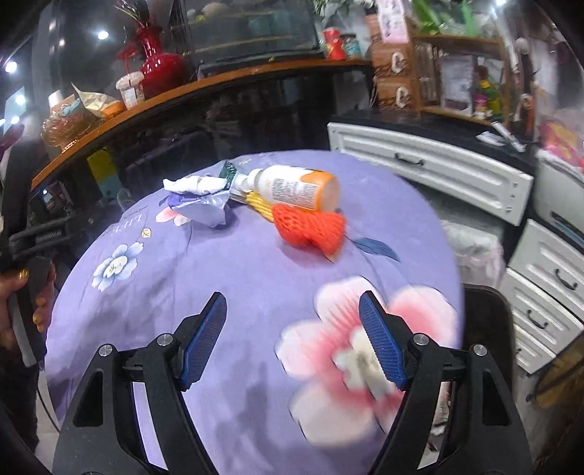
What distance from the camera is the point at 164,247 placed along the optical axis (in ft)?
1.091

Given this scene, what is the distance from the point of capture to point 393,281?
20.2cm

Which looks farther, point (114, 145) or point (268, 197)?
point (114, 145)

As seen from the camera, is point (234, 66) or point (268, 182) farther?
point (234, 66)

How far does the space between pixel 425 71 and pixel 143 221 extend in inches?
43.14

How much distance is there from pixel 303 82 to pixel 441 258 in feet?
4.630

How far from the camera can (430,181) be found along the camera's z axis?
57.7cm

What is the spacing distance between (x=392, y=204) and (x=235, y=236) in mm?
232

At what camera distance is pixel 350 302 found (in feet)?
0.643

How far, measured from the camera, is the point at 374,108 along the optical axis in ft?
2.852

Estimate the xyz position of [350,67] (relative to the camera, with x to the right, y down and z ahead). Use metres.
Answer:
(0.271, -0.796, 0.814)

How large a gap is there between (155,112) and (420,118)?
2.954 feet

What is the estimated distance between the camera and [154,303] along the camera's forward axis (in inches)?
9.22

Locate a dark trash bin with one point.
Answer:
(485,310)

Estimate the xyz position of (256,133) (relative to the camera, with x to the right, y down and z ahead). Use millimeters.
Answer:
(-249, -698, 1414)

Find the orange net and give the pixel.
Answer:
[310, 228]

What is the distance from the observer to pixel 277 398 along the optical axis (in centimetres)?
13.7

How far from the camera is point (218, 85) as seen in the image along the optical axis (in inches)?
23.26

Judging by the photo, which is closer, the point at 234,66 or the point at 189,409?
the point at 189,409
